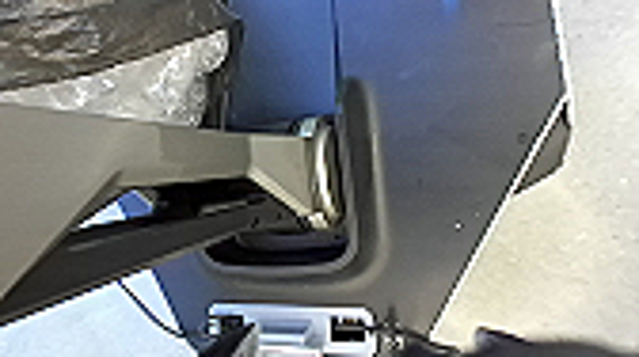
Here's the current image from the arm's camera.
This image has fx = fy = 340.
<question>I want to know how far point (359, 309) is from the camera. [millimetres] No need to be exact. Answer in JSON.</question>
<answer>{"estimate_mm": 391}</answer>
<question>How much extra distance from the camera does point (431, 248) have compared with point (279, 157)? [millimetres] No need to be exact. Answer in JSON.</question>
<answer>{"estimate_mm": 91}</answer>
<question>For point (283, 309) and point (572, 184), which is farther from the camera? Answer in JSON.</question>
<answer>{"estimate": "point (572, 184)"}</answer>
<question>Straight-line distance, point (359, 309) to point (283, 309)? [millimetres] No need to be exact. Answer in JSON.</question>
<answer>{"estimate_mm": 102}</answer>
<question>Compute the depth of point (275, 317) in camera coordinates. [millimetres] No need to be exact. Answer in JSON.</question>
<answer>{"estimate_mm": 440}</answer>
